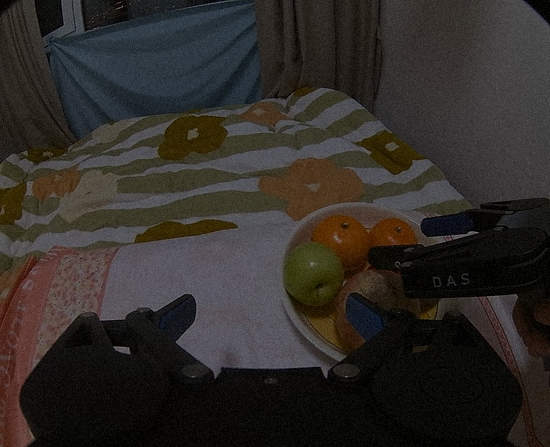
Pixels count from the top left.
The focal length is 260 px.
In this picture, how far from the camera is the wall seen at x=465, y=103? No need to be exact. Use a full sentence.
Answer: From the viewpoint of this photo, the wall seen at x=465, y=103 is 0.64 m away.
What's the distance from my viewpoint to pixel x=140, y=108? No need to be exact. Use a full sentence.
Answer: From the lens, pixel x=140, y=108 is about 1.15 m away.
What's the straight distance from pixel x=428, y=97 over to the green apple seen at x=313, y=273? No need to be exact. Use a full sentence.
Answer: As the crow flies, pixel x=428, y=97 to the green apple seen at x=313, y=273 is 1.09 m.
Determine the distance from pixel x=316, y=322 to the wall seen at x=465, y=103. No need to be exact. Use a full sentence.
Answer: The straight-line distance between pixel x=316, y=322 and the wall seen at x=465, y=103 is 0.98 m.
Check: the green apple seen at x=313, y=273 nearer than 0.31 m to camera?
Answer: Yes.
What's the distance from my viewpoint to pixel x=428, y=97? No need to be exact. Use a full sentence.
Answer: The depth at pixel x=428, y=97 is 0.82 m.
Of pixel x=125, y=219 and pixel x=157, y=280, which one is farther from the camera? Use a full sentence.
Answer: Ranking pixel x=157, y=280 and pixel x=125, y=219 by depth, the farther comes out as pixel x=125, y=219.
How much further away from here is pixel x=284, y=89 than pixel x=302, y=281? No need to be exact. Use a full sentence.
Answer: With pixel x=302, y=281 set to zero depth, pixel x=284, y=89 sits at 0.86 m.
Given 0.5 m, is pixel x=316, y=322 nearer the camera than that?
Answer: Yes.
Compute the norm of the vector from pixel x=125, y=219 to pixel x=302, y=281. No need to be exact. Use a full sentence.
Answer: In the real scene, pixel x=125, y=219 and pixel x=302, y=281 are separated by 0.61 m, point to point.
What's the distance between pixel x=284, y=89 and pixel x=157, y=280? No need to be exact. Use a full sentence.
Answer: Pixel x=284, y=89 and pixel x=157, y=280 sit about 1.11 m from each other.
